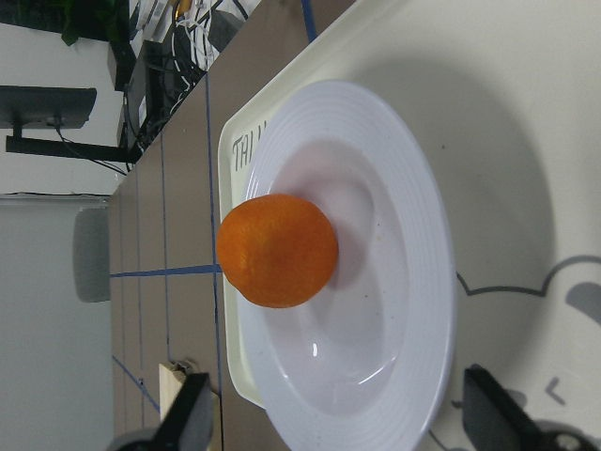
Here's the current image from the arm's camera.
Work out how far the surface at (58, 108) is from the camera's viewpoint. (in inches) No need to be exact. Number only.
40
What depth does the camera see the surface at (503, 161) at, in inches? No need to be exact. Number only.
7
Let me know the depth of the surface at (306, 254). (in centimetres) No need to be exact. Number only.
27
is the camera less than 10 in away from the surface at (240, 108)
No.
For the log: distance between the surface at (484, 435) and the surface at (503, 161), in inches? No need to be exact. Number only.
4
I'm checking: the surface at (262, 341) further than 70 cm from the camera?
No.
